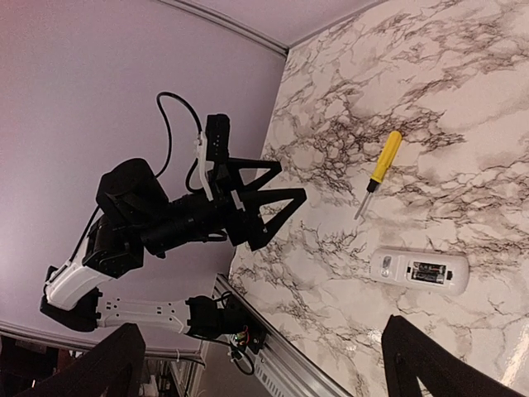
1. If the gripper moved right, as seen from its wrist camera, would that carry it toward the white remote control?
Yes.
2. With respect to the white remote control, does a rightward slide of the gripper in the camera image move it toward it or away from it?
Toward it.
